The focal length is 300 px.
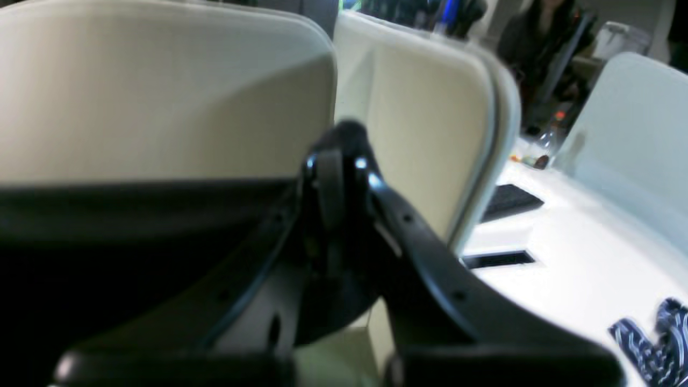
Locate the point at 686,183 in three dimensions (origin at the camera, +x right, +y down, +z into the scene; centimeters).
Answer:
(99.8, -3.0, 84.1)

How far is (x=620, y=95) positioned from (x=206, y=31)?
1.277m

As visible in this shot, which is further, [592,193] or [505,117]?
[592,193]

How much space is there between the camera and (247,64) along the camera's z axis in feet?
1.374

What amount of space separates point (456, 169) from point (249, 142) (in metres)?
0.339

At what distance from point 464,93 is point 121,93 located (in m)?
0.448

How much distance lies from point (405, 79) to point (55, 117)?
0.484 m

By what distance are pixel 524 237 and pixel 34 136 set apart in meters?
1.087

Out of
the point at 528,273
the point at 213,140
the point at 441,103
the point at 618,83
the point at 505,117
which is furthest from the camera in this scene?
the point at 618,83

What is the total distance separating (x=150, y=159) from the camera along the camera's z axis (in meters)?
0.465

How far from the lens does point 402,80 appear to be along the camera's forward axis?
1.091ft

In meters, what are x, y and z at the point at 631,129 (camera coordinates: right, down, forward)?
(0.952, -0.215, 0.965)

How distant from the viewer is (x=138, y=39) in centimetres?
38.1

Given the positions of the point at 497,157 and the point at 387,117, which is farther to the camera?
the point at 387,117

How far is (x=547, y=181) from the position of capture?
4.004 feet

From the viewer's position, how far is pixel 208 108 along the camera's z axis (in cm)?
44.0

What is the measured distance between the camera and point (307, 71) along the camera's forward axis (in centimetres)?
43.8

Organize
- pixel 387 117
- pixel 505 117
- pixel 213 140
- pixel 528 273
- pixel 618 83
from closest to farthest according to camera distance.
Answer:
pixel 505 117, pixel 387 117, pixel 213 140, pixel 528 273, pixel 618 83

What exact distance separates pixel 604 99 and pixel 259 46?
1231mm

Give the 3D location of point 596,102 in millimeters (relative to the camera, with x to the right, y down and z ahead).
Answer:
(924, -333, 1068)

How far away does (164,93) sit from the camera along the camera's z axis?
419 millimetres

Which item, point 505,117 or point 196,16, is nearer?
point 505,117

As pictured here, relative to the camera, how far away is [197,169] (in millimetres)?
485
